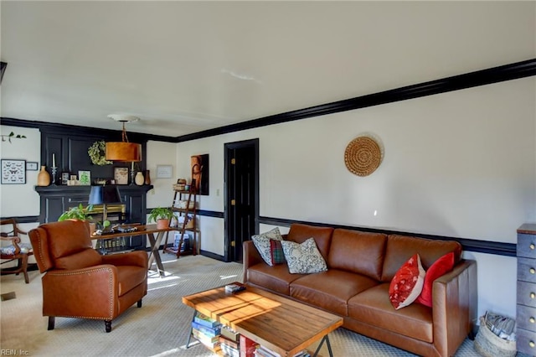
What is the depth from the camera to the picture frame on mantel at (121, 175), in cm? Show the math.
Edges: (121, 166), (121, 184)
Physical size across the line of sight ≈ 34.1 cm
Size in the image = 184 − 166 = 18 px
Focal length ≈ 310 px
Depth = focal length × physical size ÷ size in the image = 310 × 34.1 ÷ 18 = 587.3 cm
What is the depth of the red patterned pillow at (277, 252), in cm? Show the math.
Edges: (275, 239), (279, 264)
Physical size across the line of sight ≈ 29.4 cm
Size in the image = √((279 − 275)² + (264 − 239)²) = 25 px
Depth = focal length × physical size ÷ size in the image = 310 × 29.4 ÷ 25 = 364.6 cm
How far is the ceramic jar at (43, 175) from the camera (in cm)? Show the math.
Edges: (44, 165), (43, 186)
Physical size across the line of sight ≈ 32.9 cm
Size in the image = √((44 − 43)² + (186 − 165)²) = 21 px
Depth = focal length × physical size ÷ size in the image = 310 × 32.9 ÷ 21 = 485.7 cm
